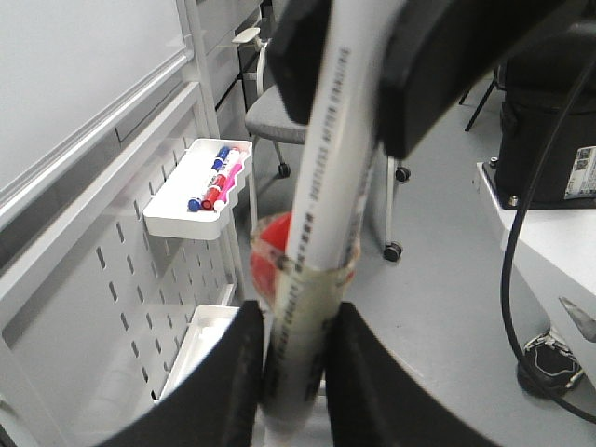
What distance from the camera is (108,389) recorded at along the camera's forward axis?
440mm

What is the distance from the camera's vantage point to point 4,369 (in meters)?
0.30

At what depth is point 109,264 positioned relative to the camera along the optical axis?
0.44m

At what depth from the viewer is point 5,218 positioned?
29.7 centimetres

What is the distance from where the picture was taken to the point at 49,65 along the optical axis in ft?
1.14

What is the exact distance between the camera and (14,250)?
1.079ft

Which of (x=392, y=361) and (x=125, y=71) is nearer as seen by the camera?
(x=392, y=361)

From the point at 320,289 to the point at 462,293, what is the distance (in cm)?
139.5

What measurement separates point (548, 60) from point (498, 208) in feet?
0.41

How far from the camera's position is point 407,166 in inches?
80.95

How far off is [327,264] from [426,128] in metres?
0.04

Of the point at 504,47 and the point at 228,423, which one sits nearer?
the point at 228,423

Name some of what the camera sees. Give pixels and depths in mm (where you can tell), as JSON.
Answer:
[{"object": "office chair", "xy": [280, 116]}, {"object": "black cable", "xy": [508, 258]}, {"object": "marker", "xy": [317, 213], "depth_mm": 92}]

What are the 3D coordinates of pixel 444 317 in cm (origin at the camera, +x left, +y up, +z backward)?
(-41.5, -31.8, -131.0)

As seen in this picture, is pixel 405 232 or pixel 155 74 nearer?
pixel 155 74

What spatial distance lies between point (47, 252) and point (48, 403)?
0.12 metres

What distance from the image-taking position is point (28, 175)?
0.32m

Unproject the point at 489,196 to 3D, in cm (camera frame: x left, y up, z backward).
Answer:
(-17.6, 0.8, -42.7)
